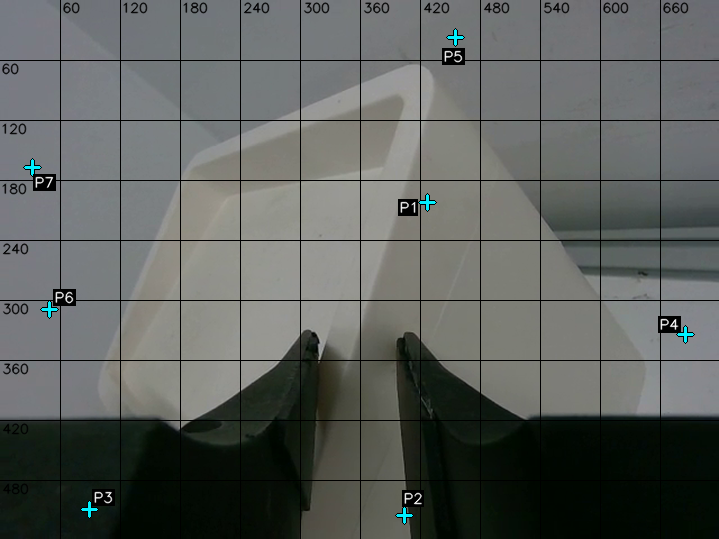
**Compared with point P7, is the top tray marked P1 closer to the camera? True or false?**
true

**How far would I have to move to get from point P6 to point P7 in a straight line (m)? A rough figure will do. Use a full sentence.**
Going straight from point P6 to point P7 covers 0.16 m.

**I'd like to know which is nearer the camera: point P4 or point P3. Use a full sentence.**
Comparing point P4 with point P3, the nearer to the camera is point P3.

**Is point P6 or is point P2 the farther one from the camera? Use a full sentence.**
From the camera's viewpoint, the farther of point P6 and point P2 is point P6.

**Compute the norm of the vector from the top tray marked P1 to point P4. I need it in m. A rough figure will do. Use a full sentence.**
The top tray marked P1 and point P4 are 0.27 m apart.

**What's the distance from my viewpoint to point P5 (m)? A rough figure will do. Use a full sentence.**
In camera coordinates, point P5 has a depth of 0.32 m.

